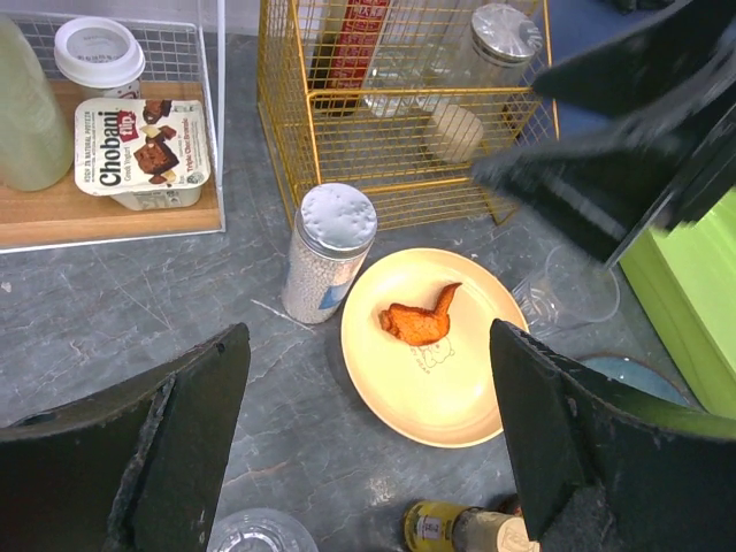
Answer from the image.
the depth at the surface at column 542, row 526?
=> 10.4 cm
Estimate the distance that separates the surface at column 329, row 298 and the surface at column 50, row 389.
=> 23.2 cm
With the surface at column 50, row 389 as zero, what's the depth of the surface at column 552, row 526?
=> -25.6 cm
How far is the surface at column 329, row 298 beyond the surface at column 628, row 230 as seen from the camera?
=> 18.7 cm
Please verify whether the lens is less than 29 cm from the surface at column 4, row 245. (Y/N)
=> N
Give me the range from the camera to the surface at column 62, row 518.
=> 6.1 cm
